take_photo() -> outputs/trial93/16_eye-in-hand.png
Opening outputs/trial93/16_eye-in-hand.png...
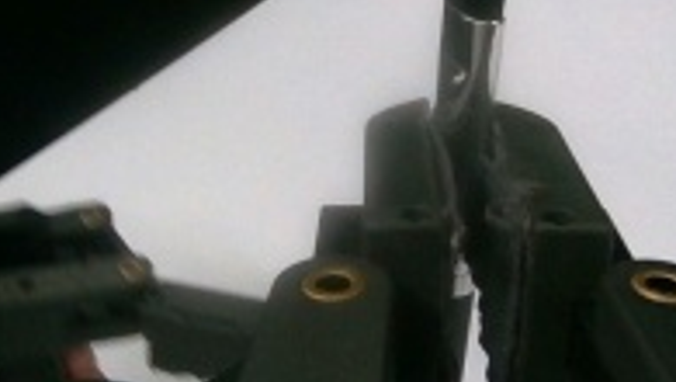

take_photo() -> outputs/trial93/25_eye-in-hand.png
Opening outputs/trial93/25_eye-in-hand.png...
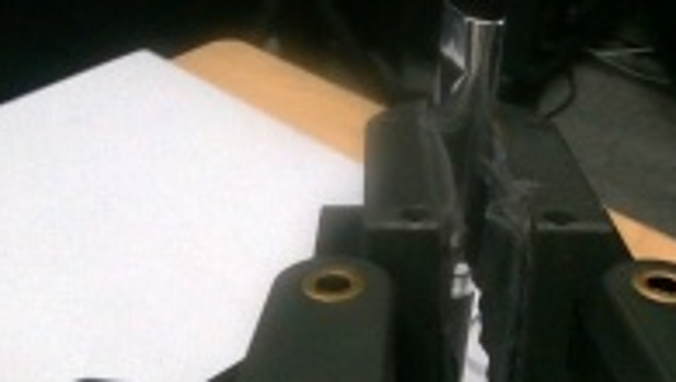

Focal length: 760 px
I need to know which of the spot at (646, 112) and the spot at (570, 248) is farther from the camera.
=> the spot at (646, 112)
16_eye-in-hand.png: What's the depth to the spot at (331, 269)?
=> approx. 7.6 centimetres
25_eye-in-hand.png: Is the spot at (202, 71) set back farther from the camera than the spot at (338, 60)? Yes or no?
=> no
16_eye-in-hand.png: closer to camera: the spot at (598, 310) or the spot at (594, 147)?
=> the spot at (598, 310)
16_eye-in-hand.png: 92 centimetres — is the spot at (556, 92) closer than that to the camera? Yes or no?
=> yes
